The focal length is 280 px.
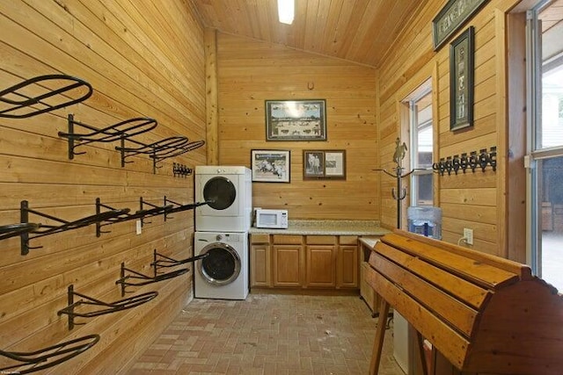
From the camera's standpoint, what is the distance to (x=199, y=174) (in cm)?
365

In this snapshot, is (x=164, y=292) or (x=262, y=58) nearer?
(x=164, y=292)

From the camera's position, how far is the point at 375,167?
4.26 m

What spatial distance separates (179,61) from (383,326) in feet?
10.7

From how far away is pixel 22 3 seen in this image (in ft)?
4.20

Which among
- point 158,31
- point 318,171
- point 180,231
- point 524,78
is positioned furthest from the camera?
point 318,171

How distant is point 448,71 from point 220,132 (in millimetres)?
3055

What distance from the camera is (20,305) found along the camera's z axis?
128cm

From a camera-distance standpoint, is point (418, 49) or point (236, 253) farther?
point (236, 253)

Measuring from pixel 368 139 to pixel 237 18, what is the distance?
2.48 m

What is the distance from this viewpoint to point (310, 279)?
12.3 ft

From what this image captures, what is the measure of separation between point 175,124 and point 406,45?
271 cm

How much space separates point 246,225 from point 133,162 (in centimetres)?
185

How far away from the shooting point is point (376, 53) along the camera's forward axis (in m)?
3.86

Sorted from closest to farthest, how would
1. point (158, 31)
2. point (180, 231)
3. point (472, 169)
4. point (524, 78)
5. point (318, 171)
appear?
point (524, 78)
point (472, 169)
point (158, 31)
point (180, 231)
point (318, 171)

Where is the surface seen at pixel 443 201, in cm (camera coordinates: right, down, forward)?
(136, 12, 238)

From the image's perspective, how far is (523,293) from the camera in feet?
3.36

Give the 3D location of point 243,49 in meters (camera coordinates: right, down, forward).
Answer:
(-0.58, -2.09, 4.31)

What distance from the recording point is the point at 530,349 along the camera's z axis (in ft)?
3.52

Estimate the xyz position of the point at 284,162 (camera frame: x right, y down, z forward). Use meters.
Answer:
(0.05, -0.39, 4.30)

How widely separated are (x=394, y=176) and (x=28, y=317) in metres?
3.16

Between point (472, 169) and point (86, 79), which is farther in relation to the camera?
point (472, 169)

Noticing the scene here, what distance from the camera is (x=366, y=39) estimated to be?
3.63 m
